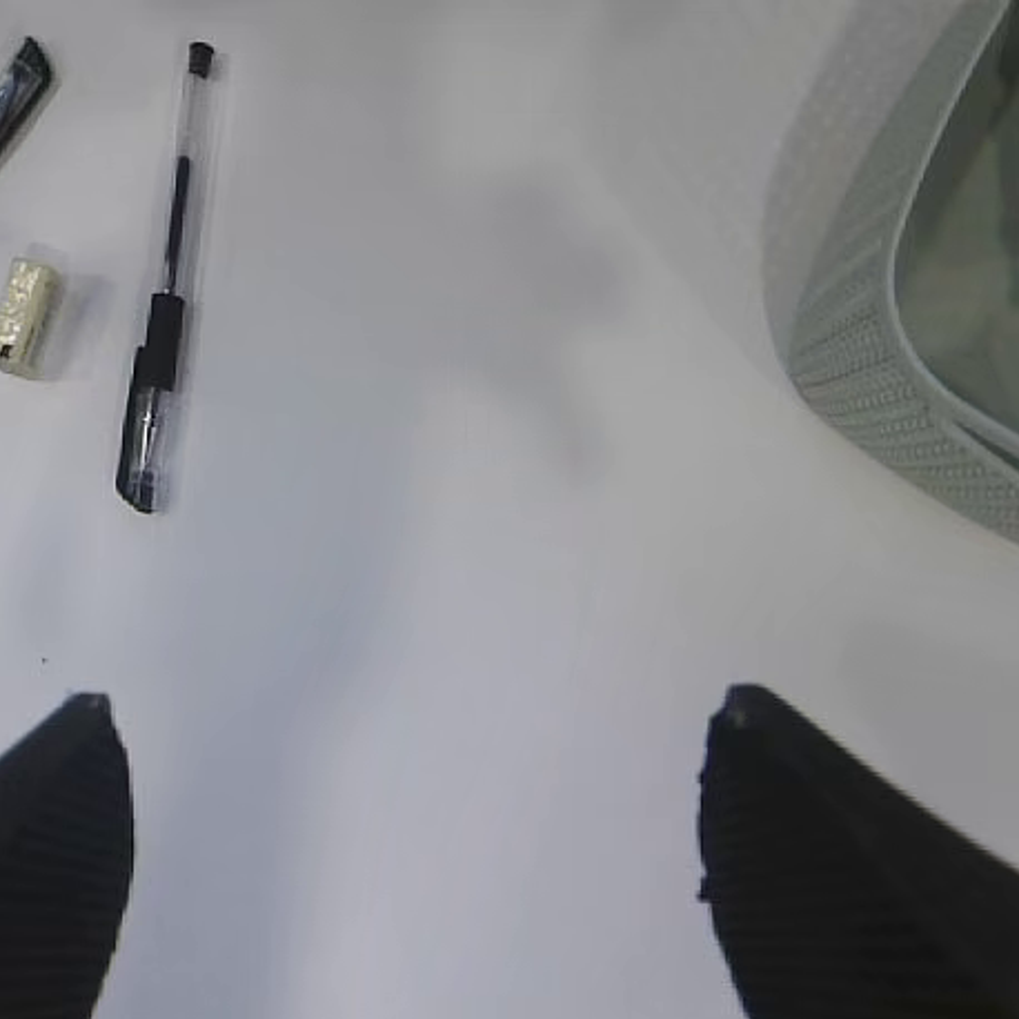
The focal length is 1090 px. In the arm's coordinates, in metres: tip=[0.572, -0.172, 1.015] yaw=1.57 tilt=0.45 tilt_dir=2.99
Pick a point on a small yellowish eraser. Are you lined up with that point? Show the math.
Small yellowish eraser: at (30, 290)
Going straight down, the gripper lands at: (348, 584)
Offset right in the image ≈ -0.093 m
Offset up in the image ≈ 0.089 m
Image right, in the arm's axes = (cos(yaw), sin(yaw)) = (cos(1.57), sin(1.57)) = (0.001, 1.000)
Image up, in the arm's axes = (-sin(yaw), cos(yaw)) = (-1.000, 0.001)
Move = offset right * image right + offset up * image up = -0.093 * (0.001, 1.000) + 0.089 * (-1.000, 0.001) = (-0.089, -0.093) m
New position = tip + move = (0.572, -0.172) + (-0.089, -0.093) = (0.483, -0.265) m
Length of the move = sqrt((-0.089)^2 + (-0.093)^2) = 0.129 m
Lined up (within 0.02 m)? 0.129 >= 0.02, so no
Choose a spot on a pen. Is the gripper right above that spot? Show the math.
Pen: at (21, 87)
Going straight down, the gripper lands at: (348, 584)
Offset right in the image ≈ -0.101 m
Offset up in the image ≈ 0.157 m
Image right, in the arm's axes = (cos(yaw), sin(yaw)) = (cos(1.57), sin(1.57)) = (0.001, 1.000)
Image up, in the arm's axes = (-sin(yaw), cos(yaw)) = (-1.000, 0.001)
Move = offset right * image right + offset up * image up = -0.101 * (0.001, 1.000) + 0.157 * (-1.000, 0.001) = (-0.157, -0.101) m
New position = tip + move = (0.572, -0.172) + (-0.157, -0.101) = (0.415, -0.273) m
Length of the move = sqrt((-0.157)^2 + (-0.101)^2) = 0.187 m
Lined up (within 0.02 m)? 0.187 >= 0.02, so no
